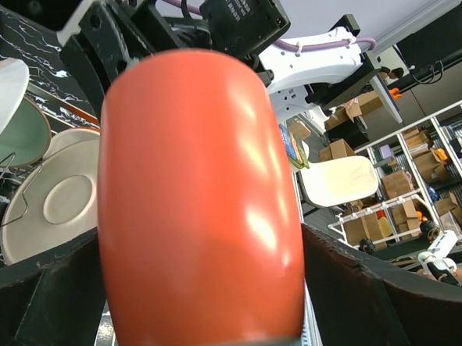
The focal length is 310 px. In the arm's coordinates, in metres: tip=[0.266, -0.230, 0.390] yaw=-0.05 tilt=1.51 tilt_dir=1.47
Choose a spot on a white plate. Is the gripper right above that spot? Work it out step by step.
White plate: at (59, 203)
Spot straight below the gripper: (4, 335)
Offset right in the picture: about -0.016 m (measured in the arm's xy plane; from this camera angle, the point appears right of the landing spot)
Offset up in the picture: about 0.133 m
Picture right, in the arm's axes = (cos(yaw), sin(yaw)) = (cos(-0.05), sin(-0.05)) = (0.999, -0.050)
Picture up, in the arm's axes = (-sin(yaw), cos(yaw)) = (0.050, 0.999)
Move = offset right * picture right + offset up * picture up = -0.016 * (0.999, -0.050) + 0.133 * (0.050, 0.999) = (-0.009, 0.134) m
Target = tip + move = (0.266, -0.230) + (-0.009, 0.134) = (0.257, -0.096) m
Length of the move = sqrt((-0.009)^2 + 0.134^2) = 0.134 m
Lined up (within 0.02 m)? 0.134 >= 0.02, so no
